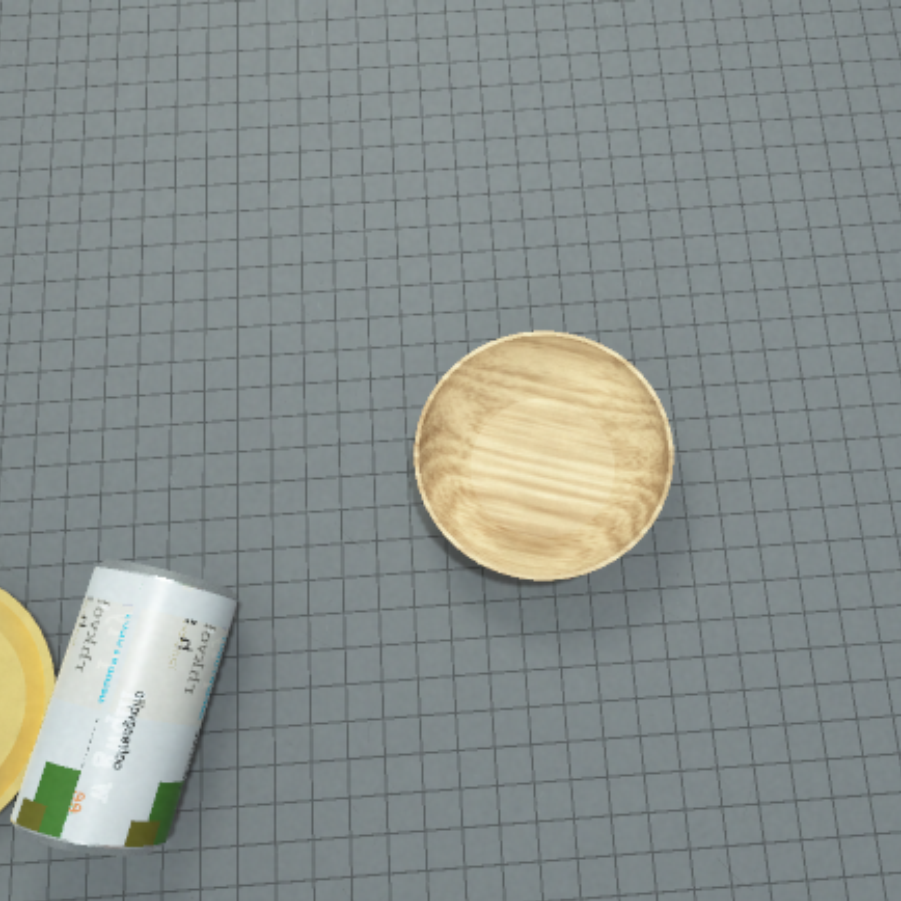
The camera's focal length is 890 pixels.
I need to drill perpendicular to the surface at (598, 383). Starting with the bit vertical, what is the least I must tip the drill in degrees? 42
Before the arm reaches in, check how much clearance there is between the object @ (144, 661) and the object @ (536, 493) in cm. 10.1
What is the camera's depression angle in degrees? 72
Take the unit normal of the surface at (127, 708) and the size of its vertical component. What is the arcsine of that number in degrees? 68
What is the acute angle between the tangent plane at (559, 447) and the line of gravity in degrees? 90
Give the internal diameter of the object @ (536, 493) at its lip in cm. 12.4
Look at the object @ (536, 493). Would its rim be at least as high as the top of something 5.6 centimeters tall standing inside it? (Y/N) N
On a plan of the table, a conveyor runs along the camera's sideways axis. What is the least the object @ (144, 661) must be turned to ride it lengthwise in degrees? 76
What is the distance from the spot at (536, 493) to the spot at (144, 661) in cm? 20.3
